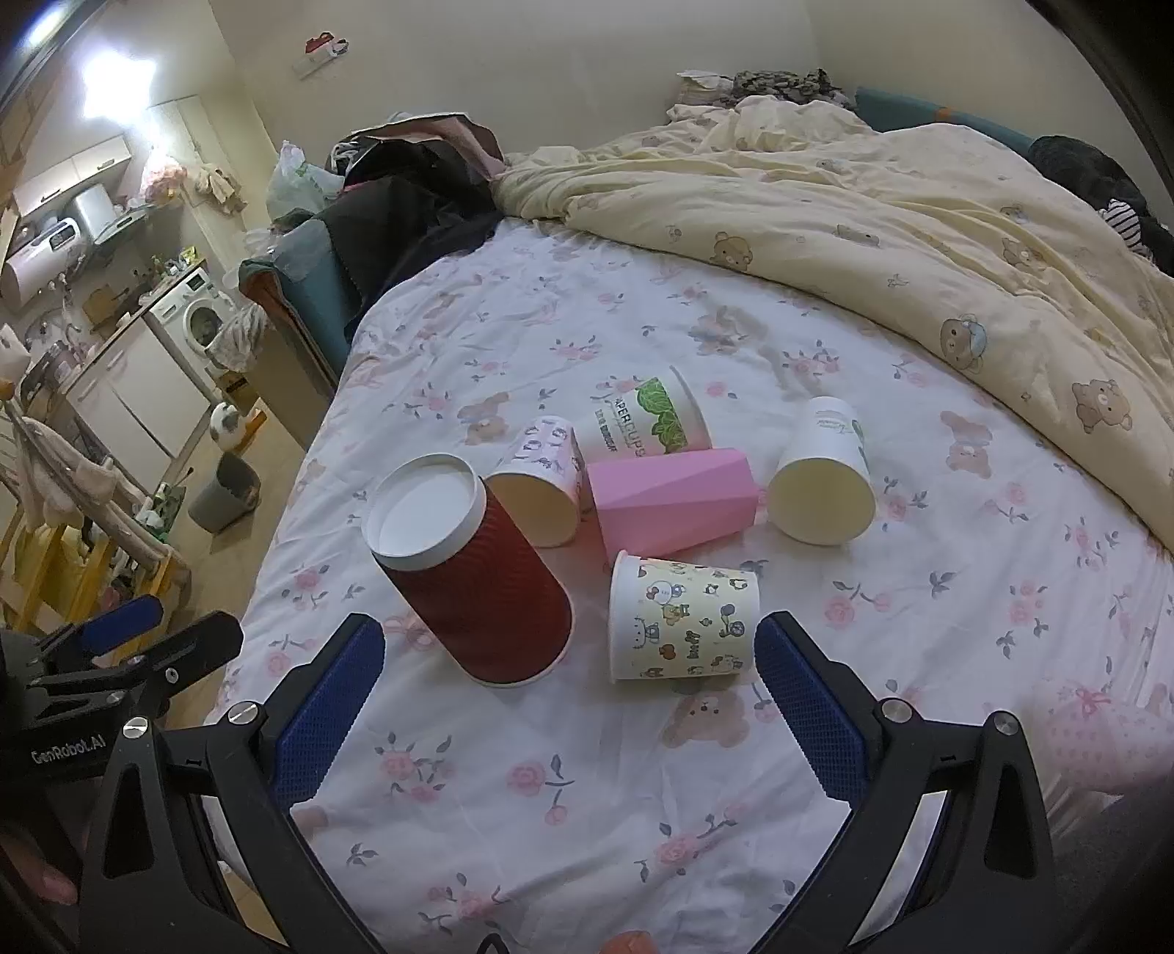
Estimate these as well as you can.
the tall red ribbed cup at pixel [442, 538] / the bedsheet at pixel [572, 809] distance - 16 cm
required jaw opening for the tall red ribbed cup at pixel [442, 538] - 6 cm
